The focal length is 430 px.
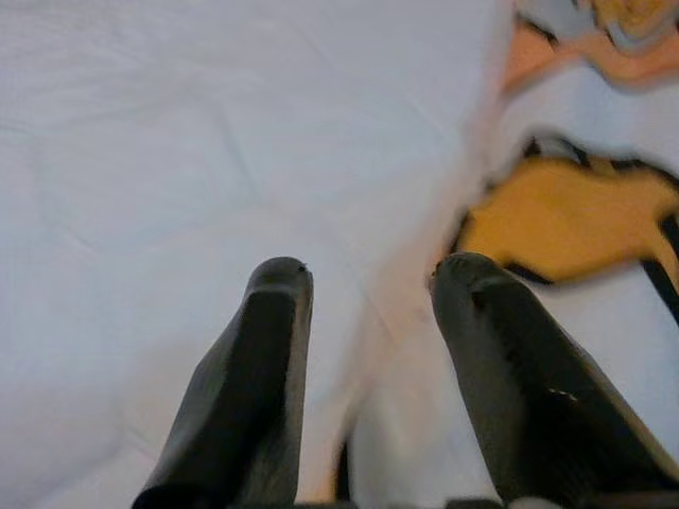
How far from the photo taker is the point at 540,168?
231 mm

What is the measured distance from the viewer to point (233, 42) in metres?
0.357

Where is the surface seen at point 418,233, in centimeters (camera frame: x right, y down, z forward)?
(4.1, -1.0, 22.3)

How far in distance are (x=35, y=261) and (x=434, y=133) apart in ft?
0.784

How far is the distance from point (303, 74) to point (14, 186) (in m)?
0.205

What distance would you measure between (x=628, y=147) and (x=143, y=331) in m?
0.275

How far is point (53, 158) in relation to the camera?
0.898 ft

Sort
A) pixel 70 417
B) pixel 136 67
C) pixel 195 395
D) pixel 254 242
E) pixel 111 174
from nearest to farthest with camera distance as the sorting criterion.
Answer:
pixel 195 395 < pixel 70 417 < pixel 254 242 < pixel 111 174 < pixel 136 67

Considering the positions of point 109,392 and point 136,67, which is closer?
point 109,392

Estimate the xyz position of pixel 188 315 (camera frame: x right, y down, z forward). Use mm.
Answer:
(-71, 29, 202)

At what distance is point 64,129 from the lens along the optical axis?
292 millimetres

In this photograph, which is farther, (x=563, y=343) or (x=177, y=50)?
(x=177, y=50)

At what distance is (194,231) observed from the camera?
9.14 inches

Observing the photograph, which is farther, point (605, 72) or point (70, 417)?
point (605, 72)

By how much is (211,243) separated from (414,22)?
274mm

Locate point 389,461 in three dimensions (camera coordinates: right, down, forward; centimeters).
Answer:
(1.8, 7.5, 15.7)

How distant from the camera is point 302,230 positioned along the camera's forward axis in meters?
0.230

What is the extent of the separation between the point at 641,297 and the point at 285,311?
0.165 meters

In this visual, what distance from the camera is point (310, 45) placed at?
35.1cm

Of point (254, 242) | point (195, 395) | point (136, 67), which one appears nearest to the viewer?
point (195, 395)

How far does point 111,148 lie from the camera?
0.278 meters

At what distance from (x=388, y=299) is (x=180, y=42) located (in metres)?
0.300

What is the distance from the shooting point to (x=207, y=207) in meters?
0.243
